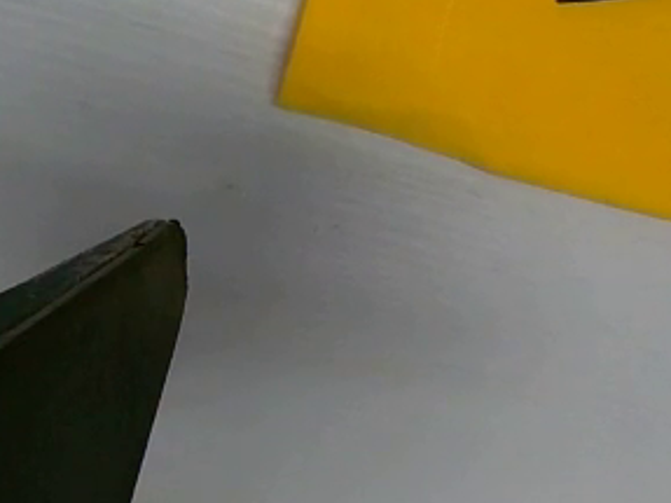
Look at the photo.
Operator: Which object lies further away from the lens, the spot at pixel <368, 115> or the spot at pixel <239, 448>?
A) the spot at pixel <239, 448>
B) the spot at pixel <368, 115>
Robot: A
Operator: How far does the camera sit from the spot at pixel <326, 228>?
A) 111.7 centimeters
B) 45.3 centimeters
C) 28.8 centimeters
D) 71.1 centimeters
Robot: C
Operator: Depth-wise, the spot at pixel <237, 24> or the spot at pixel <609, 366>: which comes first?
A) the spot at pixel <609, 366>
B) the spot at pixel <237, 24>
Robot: B
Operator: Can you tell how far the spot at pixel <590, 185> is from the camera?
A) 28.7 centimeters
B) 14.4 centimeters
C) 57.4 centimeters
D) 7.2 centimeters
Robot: A
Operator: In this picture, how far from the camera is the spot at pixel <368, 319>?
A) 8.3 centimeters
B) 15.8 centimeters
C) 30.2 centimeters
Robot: C
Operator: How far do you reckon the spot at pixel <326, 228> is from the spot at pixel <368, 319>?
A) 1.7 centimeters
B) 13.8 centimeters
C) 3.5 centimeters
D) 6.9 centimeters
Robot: C
